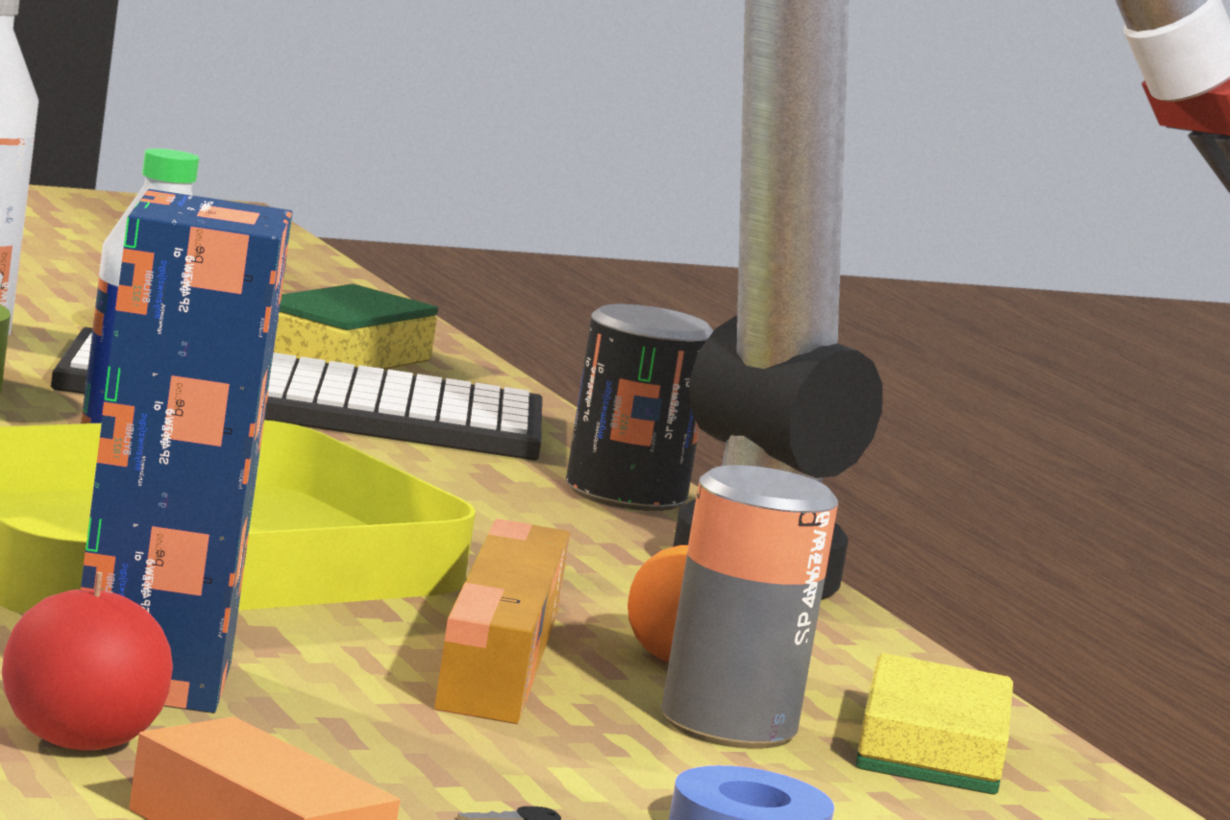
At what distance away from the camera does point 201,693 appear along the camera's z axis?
1.51 metres

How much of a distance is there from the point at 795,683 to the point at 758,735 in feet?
0.10

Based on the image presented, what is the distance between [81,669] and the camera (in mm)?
1401

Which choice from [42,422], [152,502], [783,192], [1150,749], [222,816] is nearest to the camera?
[222,816]

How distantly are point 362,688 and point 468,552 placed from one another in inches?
8.03

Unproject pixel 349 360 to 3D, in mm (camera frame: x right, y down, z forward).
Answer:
(-174, -32, 2207)

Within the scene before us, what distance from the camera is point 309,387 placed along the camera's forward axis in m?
2.09

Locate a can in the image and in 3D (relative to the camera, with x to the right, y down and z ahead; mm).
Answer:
(749, 606), at (62, 91, 1558)

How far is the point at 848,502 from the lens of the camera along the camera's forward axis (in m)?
5.17

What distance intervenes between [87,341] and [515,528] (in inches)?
19.54

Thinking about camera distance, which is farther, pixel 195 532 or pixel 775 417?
pixel 775 417

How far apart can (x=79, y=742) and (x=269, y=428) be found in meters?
0.49

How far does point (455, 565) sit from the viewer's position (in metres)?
1.75

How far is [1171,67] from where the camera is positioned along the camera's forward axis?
203.3 centimetres

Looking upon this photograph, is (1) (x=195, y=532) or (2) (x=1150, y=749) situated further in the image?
(2) (x=1150, y=749)

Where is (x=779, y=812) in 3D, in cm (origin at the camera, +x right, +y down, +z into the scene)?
(7.0, 17.2, 143.8)

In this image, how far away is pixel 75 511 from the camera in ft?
5.86

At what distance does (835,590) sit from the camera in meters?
1.86
